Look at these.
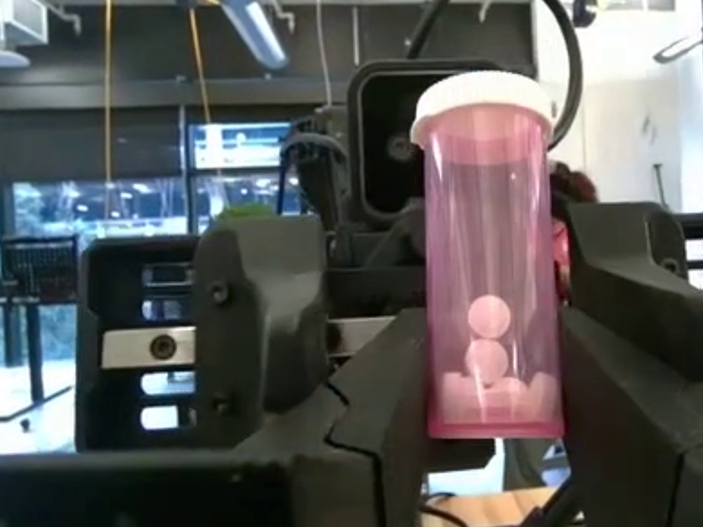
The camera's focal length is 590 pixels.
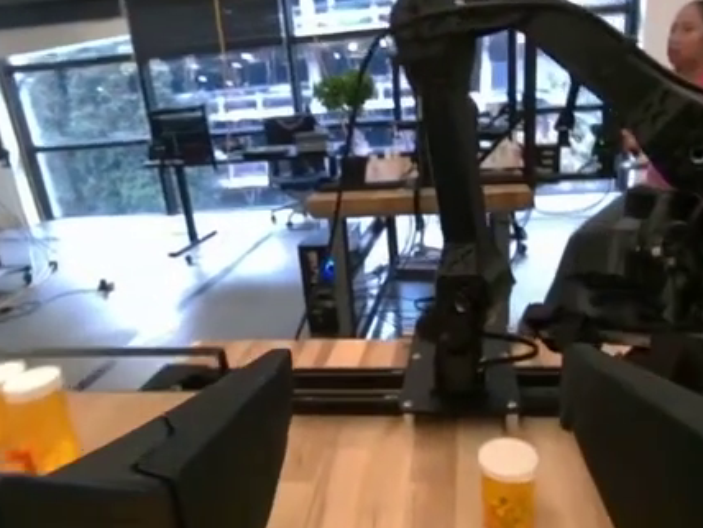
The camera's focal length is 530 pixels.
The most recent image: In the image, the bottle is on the left.
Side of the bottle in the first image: right.
